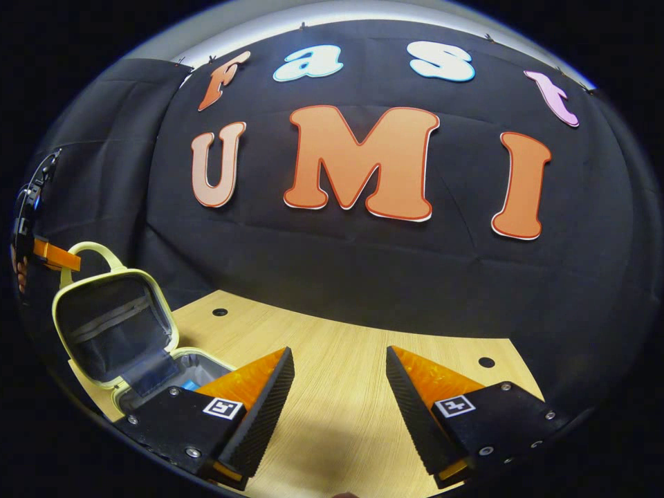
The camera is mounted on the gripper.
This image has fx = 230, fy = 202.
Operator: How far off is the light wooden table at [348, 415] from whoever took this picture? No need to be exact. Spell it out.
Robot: thirty centimetres
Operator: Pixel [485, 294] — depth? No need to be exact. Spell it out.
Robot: forty-six centimetres
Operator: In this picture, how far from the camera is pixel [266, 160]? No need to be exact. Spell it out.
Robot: fifty-three centimetres
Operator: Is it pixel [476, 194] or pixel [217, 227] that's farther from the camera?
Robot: pixel [217, 227]
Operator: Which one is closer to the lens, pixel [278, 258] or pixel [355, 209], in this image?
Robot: pixel [355, 209]
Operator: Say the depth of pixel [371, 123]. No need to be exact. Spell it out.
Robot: forty-three centimetres
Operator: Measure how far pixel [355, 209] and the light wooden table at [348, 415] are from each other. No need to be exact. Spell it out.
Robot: forty-nine centimetres
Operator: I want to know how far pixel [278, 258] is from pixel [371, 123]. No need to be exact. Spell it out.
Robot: forty-six centimetres
